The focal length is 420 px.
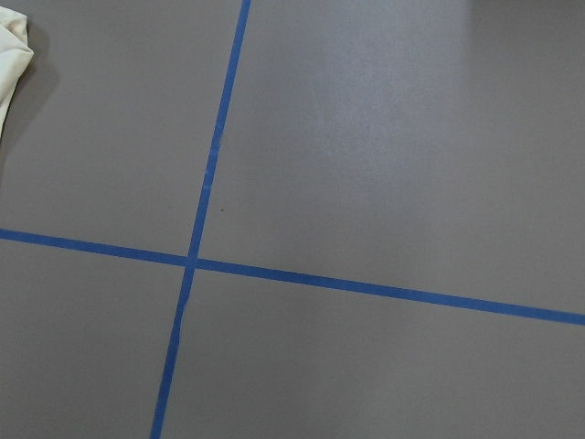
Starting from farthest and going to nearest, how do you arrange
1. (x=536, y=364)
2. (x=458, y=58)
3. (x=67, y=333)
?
(x=458, y=58), (x=67, y=333), (x=536, y=364)

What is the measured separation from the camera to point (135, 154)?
448 millimetres

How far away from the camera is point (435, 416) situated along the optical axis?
38.1 centimetres

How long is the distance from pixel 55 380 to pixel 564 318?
486 mm

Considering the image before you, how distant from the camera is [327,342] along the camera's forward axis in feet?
1.309

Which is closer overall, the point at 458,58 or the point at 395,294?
the point at 395,294

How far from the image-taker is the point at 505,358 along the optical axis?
38.9cm

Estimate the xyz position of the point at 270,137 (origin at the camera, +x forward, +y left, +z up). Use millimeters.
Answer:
(445, 25, 85)

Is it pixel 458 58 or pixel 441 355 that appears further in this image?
pixel 458 58

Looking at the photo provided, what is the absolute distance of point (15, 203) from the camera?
1.453 feet

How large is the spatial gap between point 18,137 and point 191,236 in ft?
0.738

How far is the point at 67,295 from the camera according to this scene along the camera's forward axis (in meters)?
0.420

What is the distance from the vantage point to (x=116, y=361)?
405 mm

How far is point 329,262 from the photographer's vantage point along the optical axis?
415mm

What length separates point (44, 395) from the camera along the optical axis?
0.401 meters

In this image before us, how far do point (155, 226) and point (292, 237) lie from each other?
140 millimetres

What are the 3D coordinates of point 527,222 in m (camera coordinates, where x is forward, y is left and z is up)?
(0.415, -0.230, -0.004)

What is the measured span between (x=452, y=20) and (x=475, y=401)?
393mm

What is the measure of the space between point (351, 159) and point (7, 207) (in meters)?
0.363

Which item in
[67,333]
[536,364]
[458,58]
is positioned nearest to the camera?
[536,364]

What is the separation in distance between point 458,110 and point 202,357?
0.359 metres

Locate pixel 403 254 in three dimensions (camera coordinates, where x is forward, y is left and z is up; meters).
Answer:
(0.414, -0.108, -0.036)
